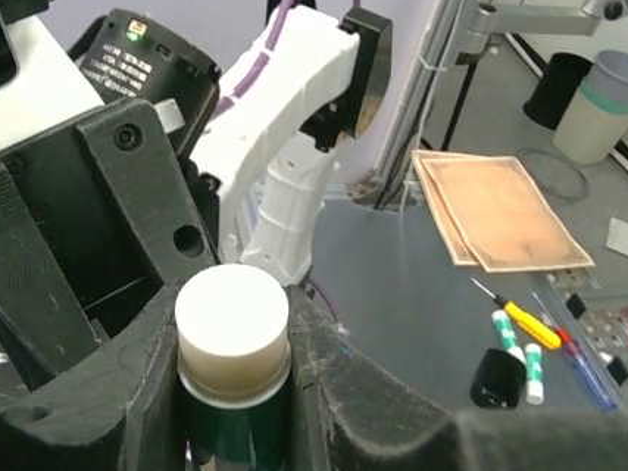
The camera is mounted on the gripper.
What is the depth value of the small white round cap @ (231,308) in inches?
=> 3.8
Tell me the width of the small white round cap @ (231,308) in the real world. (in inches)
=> 0.6
